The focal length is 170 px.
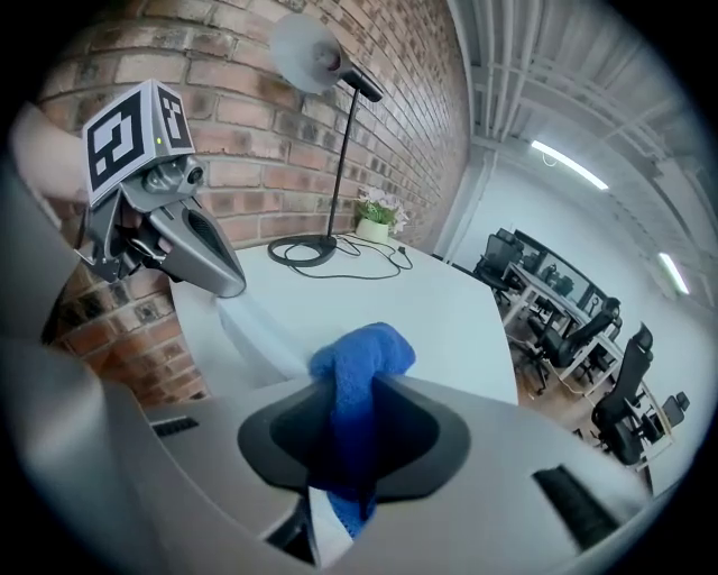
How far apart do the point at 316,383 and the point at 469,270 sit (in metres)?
3.910

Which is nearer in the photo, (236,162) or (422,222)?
(236,162)

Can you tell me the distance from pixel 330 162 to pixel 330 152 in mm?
29

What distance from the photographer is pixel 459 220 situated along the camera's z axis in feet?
9.922

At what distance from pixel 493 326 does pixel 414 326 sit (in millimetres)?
246

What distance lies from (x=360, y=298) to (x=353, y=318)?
59 mm

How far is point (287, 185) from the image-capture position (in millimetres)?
363

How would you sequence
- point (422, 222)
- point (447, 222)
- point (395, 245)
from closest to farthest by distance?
point (395, 245) → point (422, 222) → point (447, 222)

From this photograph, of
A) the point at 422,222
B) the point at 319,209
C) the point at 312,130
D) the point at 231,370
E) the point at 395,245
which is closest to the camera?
the point at 231,370

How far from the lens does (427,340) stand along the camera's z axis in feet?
0.833

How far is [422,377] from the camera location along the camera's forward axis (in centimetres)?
19.1

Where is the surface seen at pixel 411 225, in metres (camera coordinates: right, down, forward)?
(0.445, -0.503, 1.324)

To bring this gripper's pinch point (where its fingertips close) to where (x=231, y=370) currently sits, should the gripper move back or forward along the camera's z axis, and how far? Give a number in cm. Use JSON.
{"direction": "forward", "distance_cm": 3.1}

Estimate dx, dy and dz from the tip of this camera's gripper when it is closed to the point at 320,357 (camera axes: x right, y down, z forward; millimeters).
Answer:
(-18, -6, -2)

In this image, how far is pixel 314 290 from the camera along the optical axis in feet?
0.954

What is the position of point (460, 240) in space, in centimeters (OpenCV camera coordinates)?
(210.8, -91.8, 308.9)

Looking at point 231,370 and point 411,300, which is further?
point 411,300

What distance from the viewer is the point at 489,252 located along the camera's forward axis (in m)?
2.216

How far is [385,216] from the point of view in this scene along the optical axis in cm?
60.8

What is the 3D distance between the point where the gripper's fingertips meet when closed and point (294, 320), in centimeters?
13.9

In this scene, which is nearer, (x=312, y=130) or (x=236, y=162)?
(x=236, y=162)

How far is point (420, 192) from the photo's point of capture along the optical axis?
3.751 ft

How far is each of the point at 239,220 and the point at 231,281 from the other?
271 millimetres

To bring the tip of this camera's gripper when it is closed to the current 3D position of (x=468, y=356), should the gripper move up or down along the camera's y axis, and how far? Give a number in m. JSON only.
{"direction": "down", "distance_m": 0.066}

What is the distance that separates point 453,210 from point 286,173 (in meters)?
3.655

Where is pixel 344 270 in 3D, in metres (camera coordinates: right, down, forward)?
(-0.029, -0.036, 0.384)

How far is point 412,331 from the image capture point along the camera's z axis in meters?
0.263
